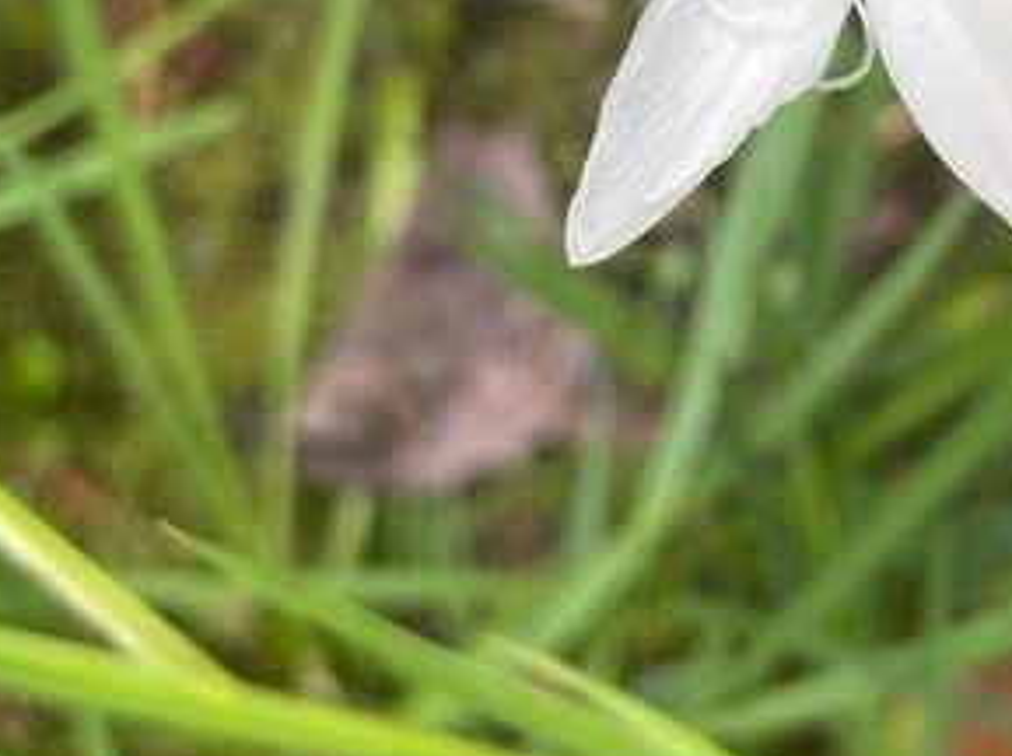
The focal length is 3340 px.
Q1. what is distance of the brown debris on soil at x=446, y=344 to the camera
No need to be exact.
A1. Its depth is about 0.29 meters.

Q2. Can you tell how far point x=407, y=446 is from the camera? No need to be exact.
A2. It's roughly 0.28 meters from the lens.

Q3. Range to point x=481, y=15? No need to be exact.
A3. Somewhere near 0.30 meters.

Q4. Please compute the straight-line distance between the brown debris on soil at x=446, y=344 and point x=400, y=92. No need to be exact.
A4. The distance is about 0.02 meters.

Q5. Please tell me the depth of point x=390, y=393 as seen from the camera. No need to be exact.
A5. It's roughly 0.29 meters from the lens.

